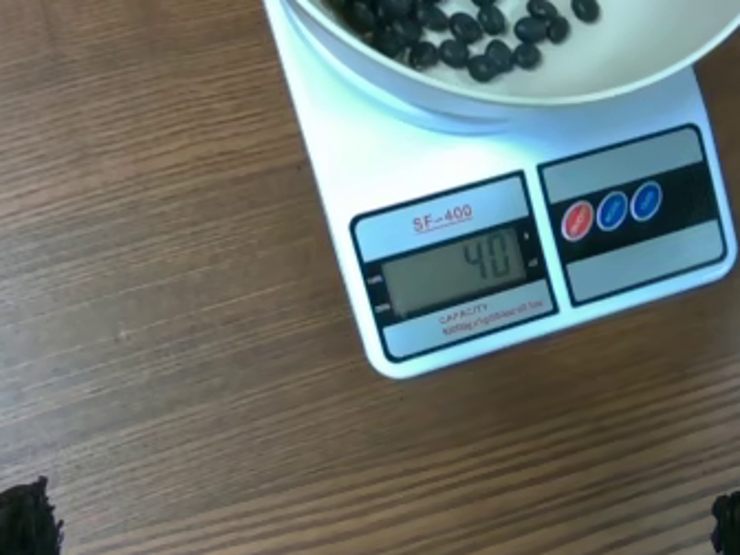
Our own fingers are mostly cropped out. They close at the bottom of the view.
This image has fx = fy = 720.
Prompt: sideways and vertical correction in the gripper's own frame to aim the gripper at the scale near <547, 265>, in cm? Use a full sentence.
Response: The sideways and vertical offset from the gripper's axis to the scale near <547, 265> is 5.4 cm right and 4.2 cm down.

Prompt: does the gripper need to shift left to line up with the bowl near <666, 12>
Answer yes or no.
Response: no

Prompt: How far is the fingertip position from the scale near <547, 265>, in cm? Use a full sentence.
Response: The distance from the fingertips to the scale near <547, 265> is 18.5 cm.

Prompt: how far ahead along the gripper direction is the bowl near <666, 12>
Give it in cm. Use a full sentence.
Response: The remaining forward travel before the fingers are even with the bowl near <666, 12> is 16.9 cm.

